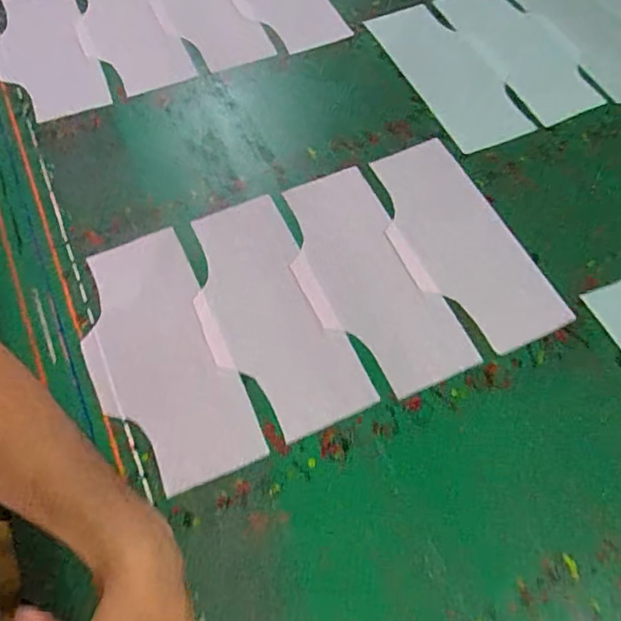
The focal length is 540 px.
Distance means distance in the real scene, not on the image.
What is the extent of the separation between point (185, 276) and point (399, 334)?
0.811ft

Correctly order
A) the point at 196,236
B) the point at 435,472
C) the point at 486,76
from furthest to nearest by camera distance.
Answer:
1. the point at 486,76
2. the point at 196,236
3. the point at 435,472

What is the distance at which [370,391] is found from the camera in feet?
1.78

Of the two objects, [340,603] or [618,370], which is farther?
[618,370]

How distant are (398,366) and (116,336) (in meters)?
0.30

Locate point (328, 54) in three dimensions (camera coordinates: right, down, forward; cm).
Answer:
(2.6, -36.8, 76.9)

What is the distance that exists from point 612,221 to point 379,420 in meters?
0.47

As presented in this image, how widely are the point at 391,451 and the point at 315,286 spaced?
200mm

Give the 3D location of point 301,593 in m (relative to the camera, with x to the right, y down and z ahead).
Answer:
(-0.008, 0.248, 0.469)

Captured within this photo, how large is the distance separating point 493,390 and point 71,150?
0.60 metres

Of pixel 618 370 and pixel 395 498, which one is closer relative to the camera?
pixel 395 498

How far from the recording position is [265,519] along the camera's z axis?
0.50m

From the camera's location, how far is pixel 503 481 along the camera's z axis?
51.6 centimetres

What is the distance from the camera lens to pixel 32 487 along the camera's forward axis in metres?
0.34

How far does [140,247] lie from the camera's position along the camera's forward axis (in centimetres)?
61.9

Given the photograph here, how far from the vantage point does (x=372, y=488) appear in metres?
0.51

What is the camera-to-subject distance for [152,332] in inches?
22.78

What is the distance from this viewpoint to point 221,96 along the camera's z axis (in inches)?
28.79

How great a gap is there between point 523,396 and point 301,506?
25.0cm

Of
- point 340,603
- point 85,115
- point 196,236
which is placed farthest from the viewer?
point 85,115

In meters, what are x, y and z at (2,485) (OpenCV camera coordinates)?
(-0.199, 0.113, 0.347)

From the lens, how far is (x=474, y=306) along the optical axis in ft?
1.97

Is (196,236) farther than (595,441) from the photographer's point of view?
Yes
